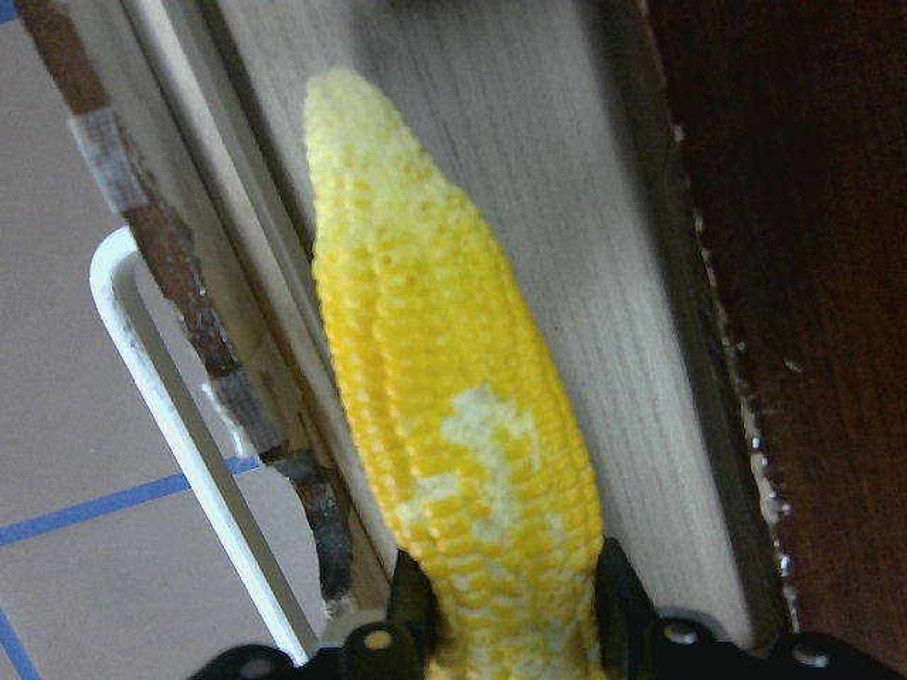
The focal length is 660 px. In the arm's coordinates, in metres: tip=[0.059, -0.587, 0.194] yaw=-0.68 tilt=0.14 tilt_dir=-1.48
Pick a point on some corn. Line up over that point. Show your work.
Corn: at (468, 435)
Spot straight below the gripper: (508, 578)
Offset right in the image ≈ -0.010 m
Offset up in the image ≈ 0.043 m
Image right, in the arm's axes = (cos(yaw), sin(yaw)) = (cos(-0.68), sin(-0.68)) = (0.778, -0.629)
Image up, in the arm's axes = (-sin(yaw), cos(yaw)) = (0.629, 0.778)
Move = offset right · image right + offset up · image up = -0.010 · (0.778, -0.629) + 0.043 · (0.629, 0.778) = (0.019, 0.040) m
Target = tip + move = (0.059, -0.587) + (0.019, 0.040) = (0.078, -0.547) m
Length of the move = √(0.019² + 0.040²) = 0.044 m
Lined up before the move (within 0.02 m)? 0.044 ≥ 0.02, so no
